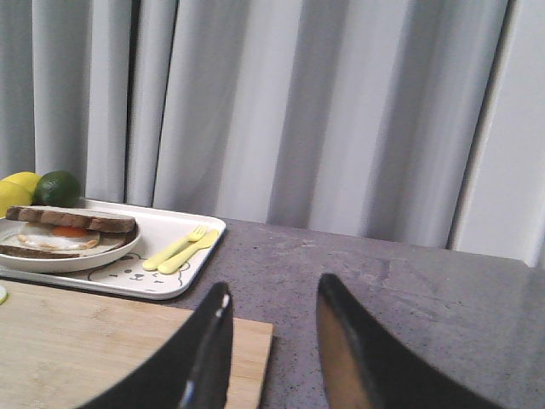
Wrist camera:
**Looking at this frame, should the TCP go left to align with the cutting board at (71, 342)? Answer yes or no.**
yes

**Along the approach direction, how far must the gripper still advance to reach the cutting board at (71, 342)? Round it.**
about 21 centimeters

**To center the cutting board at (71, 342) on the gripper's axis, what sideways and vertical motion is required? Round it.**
18 centimeters to the left and 19 centimeters down

